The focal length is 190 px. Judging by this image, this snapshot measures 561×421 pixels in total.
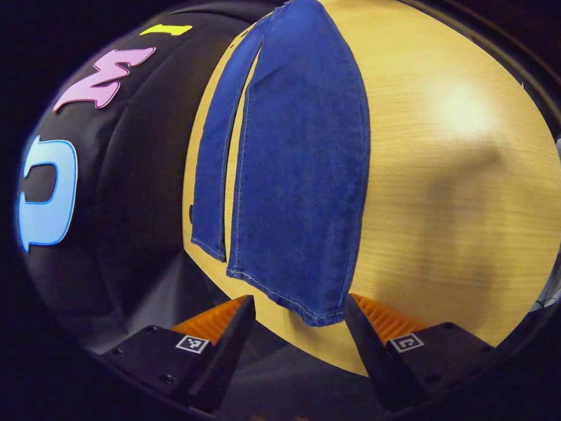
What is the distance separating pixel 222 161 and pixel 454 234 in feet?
1.086

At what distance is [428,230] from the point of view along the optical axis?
0.090 meters

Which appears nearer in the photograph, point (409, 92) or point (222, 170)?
point (409, 92)

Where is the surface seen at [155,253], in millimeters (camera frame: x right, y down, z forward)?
(-382, 145, 474)

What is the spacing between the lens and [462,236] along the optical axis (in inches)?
2.83

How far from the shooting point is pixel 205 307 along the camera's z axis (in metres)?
0.493

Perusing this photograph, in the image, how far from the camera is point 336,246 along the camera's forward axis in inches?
5.42

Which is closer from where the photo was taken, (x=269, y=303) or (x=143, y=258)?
(x=269, y=303)

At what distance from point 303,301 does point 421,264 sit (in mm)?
115

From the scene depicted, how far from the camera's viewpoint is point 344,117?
129 mm

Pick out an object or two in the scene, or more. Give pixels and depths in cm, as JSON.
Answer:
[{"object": "blue jeans", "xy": [301, 162], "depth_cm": 16.8}, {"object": "wooden table", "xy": [455, 192], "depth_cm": 7.6}]

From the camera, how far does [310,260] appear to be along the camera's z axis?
0.518 feet

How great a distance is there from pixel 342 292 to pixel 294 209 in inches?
3.65

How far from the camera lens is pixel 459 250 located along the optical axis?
0.073m

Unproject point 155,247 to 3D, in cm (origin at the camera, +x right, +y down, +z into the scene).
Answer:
(-38.1, 12.2, 47.7)

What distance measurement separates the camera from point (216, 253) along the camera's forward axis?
12.64 inches

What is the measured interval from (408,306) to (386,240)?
5.8cm

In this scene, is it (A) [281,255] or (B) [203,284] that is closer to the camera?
(A) [281,255]
